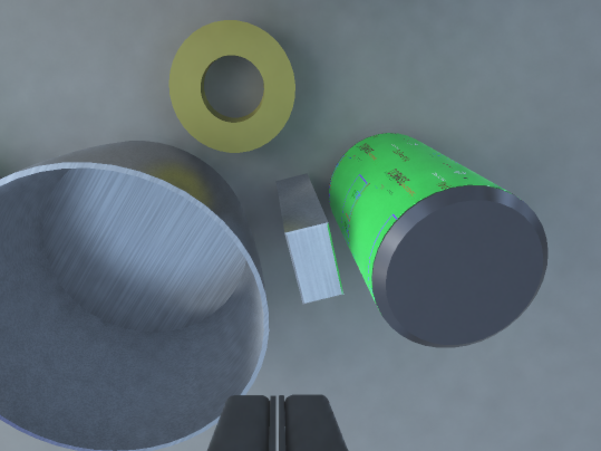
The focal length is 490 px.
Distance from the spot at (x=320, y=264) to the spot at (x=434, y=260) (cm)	5.2
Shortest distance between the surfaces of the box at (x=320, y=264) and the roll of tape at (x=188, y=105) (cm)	2.5
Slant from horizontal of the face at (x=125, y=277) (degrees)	0
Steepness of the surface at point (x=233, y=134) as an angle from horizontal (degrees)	0
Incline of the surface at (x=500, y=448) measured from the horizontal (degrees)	0
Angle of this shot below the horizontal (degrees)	70
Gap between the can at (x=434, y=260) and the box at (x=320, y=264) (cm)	0.9
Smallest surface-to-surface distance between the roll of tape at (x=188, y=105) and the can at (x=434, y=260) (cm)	3.8
